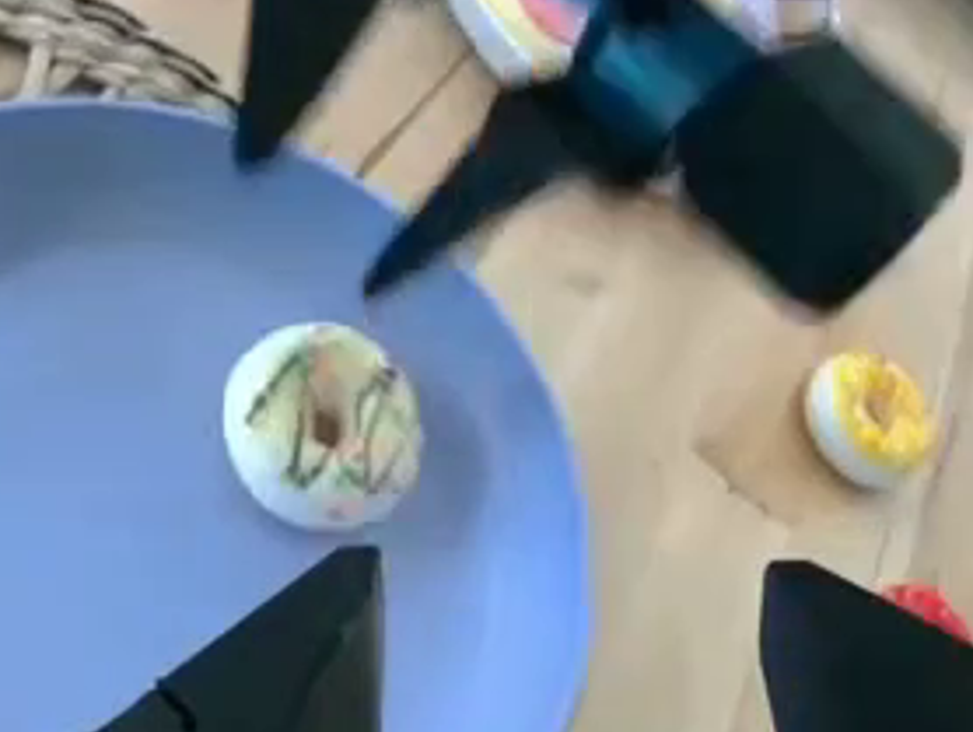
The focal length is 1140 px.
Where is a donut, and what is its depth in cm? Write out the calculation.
Position in the image: (327, 425)
Endpoints: (322, 323), (322, 530)
Apparent size = 530 − 323 = 207 px
Physical size ≈ 5.0 cm
Distance = focal length × physical size / apparent size = 1140 × 5.0 / 207 = 27.5 cm
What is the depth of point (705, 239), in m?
0.408
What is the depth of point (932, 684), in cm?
7.9
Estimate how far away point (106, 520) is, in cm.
25.1
